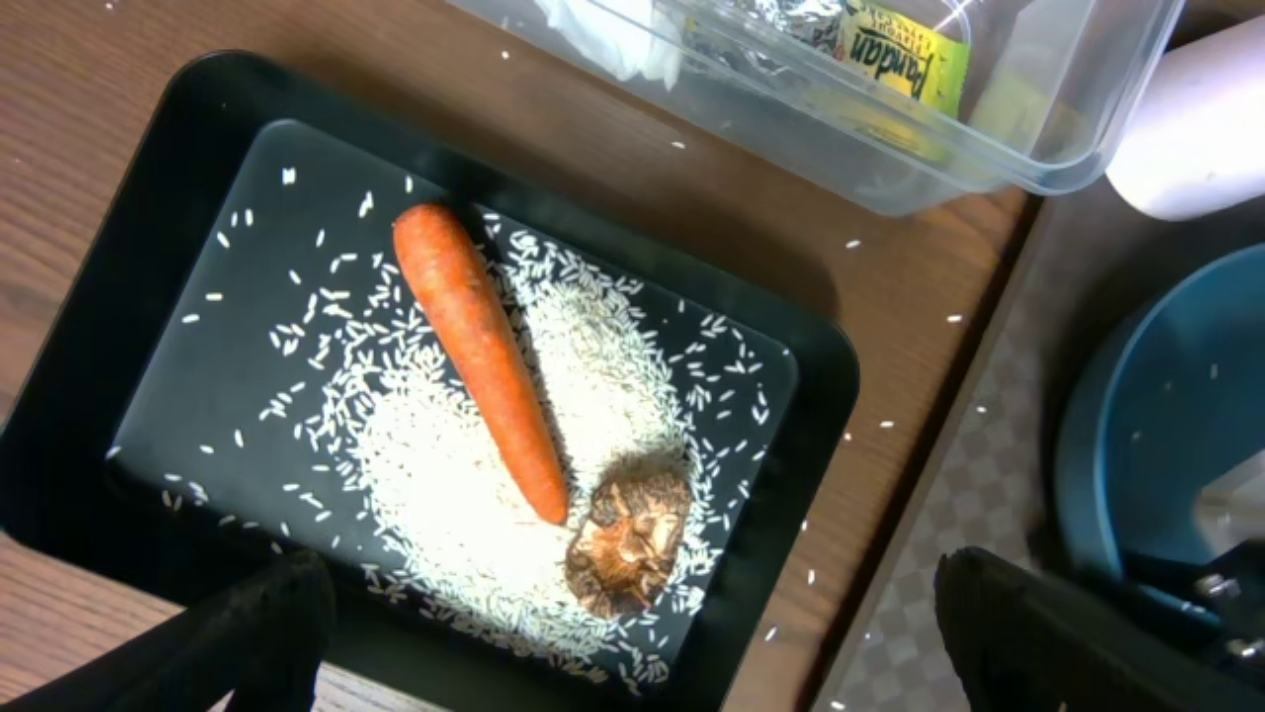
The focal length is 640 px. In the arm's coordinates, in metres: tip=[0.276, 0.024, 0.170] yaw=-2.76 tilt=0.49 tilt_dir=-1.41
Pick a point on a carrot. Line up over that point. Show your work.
Carrot: at (441, 266)
Where the gripper would land: (587, 444)
Error right in the image ≈ -0.056 m
Error up in the image ≈ 0.070 m
Image right, in the arm's axes = (cos(yaw), sin(yaw)) = (cos(-2.76), sin(-2.76)) = (-0.928, -0.372)
Image up, in the arm's axes = (-sin(yaw), cos(yaw)) = (0.372, -0.928)
Move = error right · image right + error up · image up = -0.056 · (-0.928, -0.372) + 0.070 · (0.372, -0.928) = (0.078, -0.044) m
Goal = tip + move = (0.276, 0.024) + (0.078, -0.044) = (0.354, -0.020) m
Distance to move = √(0.078² + (-0.044)²) = 0.090 m
Lined up before the move (within 0.02 m)? 0.090 ≥ 0.02, so no
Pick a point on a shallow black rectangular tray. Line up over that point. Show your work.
Shallow black rectangular tray: at (72, 515)
Where the gripper would land: (587, 444)
Error right in the image ≈ -0.198 m
Error up in the image ≈ -0.025 m
Image right, in the arm's axes = (cos(yaw), sin(yaw)) = (cos(-2.76), sin(-2.76)) = (-0.928, -0.372)
Image up, in the arm's axes = (-sin(yaw), cos(yaw)) = (0.372, -0.928)
Move = error right · image right + error up · image up = -0.198 · (-0.928, -0.372) + (-0.025) · (0.372, -0.928) = (0.174, 0.097) m
Goal = tip + move = (0.276, 0.024) + (0.174, 0.097) = (0.450, 0.121) m
Distance to move = √(0.174² + 0.097²) = 0.199 m
Lined up before the move (within 0.02 m)? 0.199 ≥ 0.02, so no
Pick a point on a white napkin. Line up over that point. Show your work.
White napkin: at (643, 50)
Where the gripper would land: (587, 444)
Error right in the image ≈ 0.017 m
Error up in the image ≈ 0.146 m
Image right, in the arm's axes = (cos(yaw), sin(yaw)) = (cos(-2.76), sin(-2.76)) = (-0.928, -0.372)
Image up, in the arm's axes = (-sin(yaw), cos(yaw)) = (0.372, -0.928)
Move = error right · image right + error up · image up = 0.017 · (-0.928, -0.372) + 0.146 · (0.372, -0.928) = (0.039, -0.142) m
Goal = tip + move = (0.276, 0.024) + (0.039, -0.142) = (0.315, -0.118) m
Distance to move = √(0.039² + (-0.142)²) = 0.147 m
Lined up before the move (within 0.02 m)? 0.147 ≥ 0.02, so no
